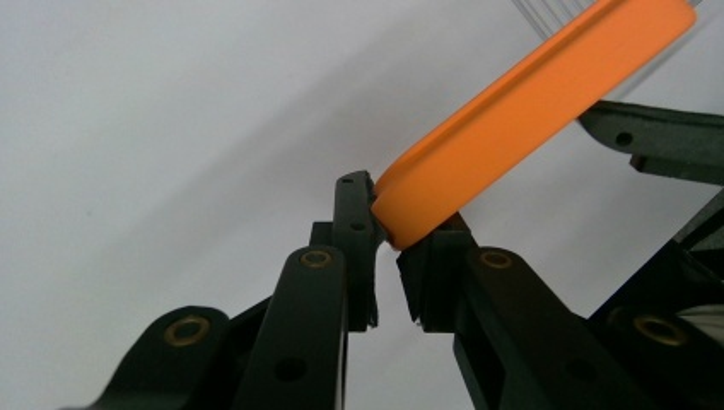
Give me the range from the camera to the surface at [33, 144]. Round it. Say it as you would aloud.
Twenty-three centimetres

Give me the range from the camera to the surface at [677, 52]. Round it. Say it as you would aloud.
Twenty-eight centimetres

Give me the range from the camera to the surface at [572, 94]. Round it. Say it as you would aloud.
Eight centimetres

